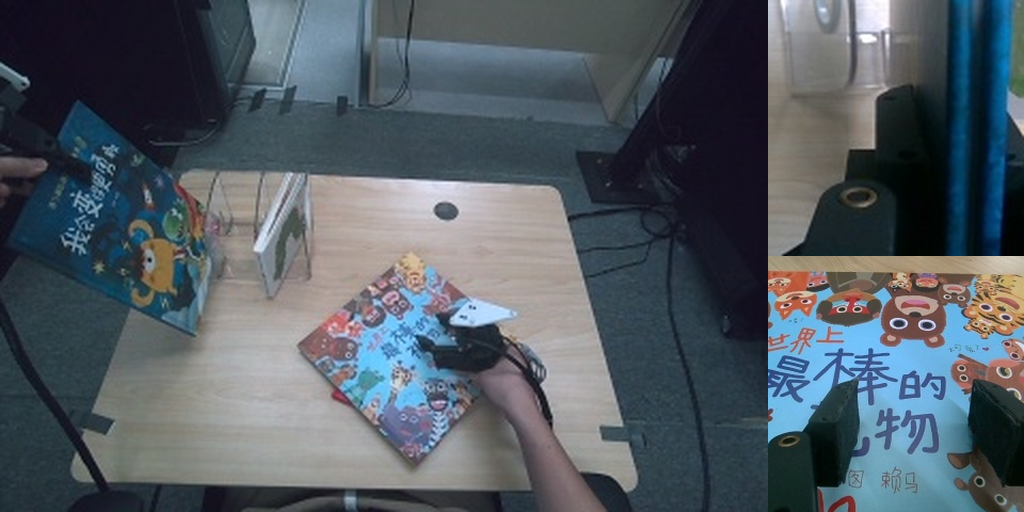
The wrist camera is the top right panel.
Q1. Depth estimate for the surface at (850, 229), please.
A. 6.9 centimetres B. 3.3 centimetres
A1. A

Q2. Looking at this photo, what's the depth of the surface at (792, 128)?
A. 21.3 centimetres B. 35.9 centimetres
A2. B

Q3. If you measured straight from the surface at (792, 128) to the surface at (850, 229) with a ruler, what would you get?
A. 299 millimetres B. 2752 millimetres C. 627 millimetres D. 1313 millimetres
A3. A

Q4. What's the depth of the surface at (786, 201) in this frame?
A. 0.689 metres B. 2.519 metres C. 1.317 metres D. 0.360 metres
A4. D

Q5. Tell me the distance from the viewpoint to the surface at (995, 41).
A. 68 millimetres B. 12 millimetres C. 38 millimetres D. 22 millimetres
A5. A

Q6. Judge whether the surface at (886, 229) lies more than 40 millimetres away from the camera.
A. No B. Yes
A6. B

